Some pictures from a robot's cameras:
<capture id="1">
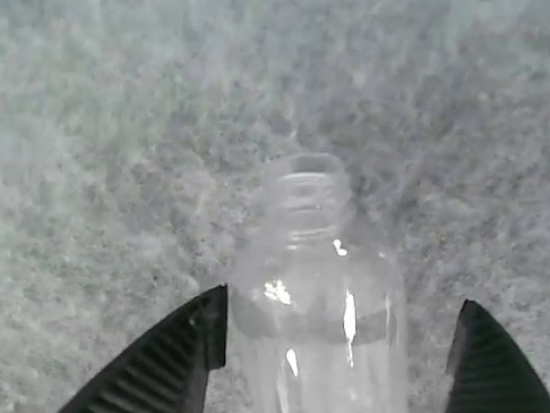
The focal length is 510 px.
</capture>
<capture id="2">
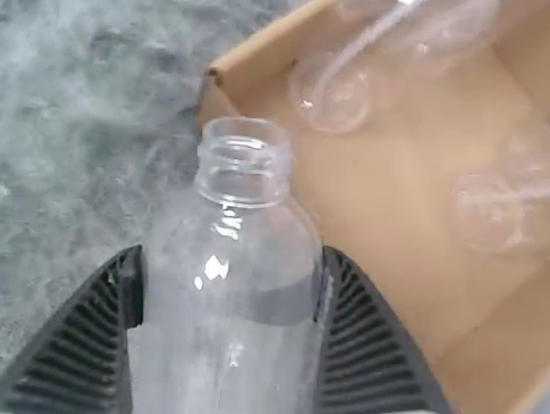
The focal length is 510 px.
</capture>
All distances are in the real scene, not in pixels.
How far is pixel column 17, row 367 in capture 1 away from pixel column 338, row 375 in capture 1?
about 0.106 metres

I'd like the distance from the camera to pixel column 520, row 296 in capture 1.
about 0.141 metres

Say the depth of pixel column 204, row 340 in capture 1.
about 0.112 metres

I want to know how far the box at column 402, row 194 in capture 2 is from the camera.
about 0.250 metres

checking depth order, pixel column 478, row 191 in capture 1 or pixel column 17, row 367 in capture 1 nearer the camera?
pixel column 478, row 191 in capture 1

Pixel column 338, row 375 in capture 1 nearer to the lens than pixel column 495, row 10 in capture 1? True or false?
false

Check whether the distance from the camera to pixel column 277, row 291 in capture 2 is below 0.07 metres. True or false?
false

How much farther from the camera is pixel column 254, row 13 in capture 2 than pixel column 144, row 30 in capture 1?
0.118 metres

